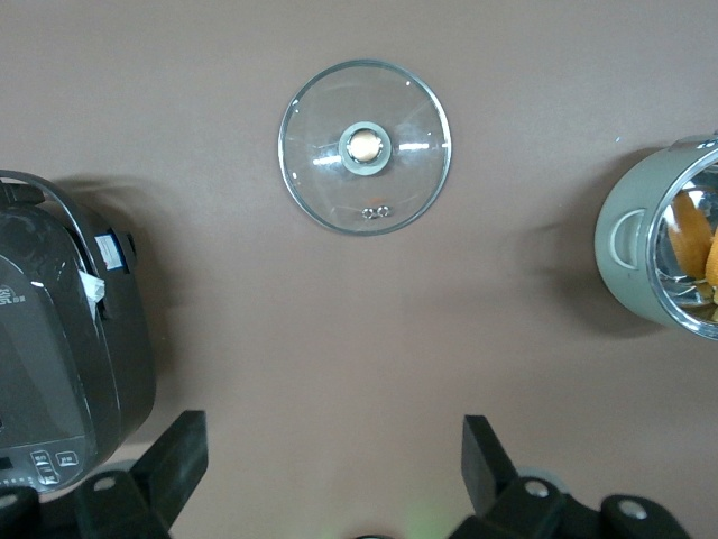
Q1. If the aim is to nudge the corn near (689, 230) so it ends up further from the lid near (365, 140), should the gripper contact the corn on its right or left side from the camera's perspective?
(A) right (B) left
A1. (B)

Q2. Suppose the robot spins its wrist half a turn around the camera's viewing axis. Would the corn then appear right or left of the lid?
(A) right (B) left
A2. (B)

